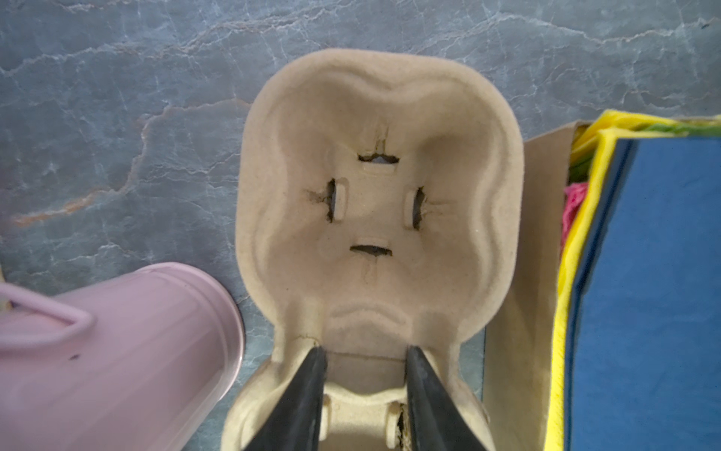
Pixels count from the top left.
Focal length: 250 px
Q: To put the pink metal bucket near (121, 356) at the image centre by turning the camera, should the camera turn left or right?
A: left
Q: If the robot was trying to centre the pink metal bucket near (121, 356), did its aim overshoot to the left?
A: no
